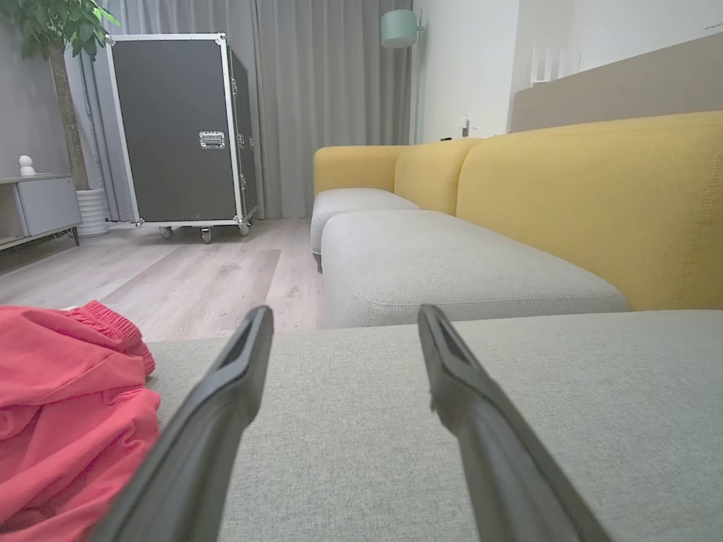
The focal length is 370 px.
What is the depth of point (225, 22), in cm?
315.2
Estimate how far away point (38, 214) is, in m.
2.169
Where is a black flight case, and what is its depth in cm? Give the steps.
Location: (178, 128)
Edge pixels: (172, 33), (200, 228)
Span in the image = sqrt((200 - 172)^2 + (228 - 33)^2) = 197 px
Physical span ≈ 119.5 cm
Distance = focal length * physical span / span in the image = 370 * 119.5 / 197 = 224.4 cm
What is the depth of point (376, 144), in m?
3.605
